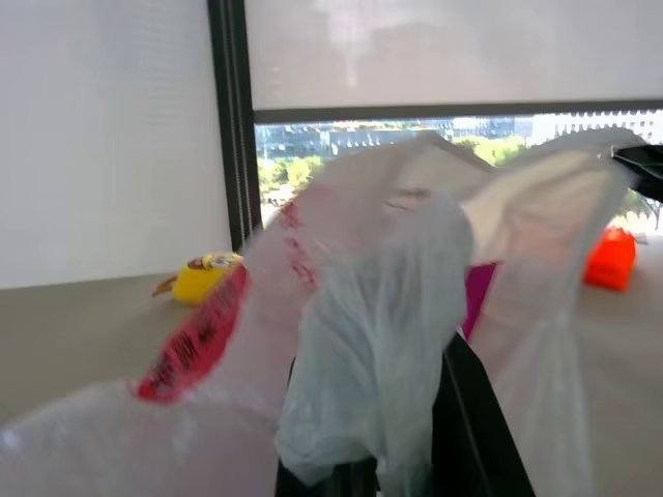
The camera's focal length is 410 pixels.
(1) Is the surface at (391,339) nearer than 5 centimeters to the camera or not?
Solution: Nope.
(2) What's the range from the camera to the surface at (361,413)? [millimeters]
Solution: Roughly 64 millimeters.
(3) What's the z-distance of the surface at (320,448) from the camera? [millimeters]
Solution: Roughly 61 millimeters.
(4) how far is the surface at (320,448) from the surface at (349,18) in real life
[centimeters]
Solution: Roughly 85.6 centimeters.
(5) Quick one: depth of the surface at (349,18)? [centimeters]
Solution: Roughly 77.3 centimeters.
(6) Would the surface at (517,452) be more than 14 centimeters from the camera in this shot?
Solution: Nope.
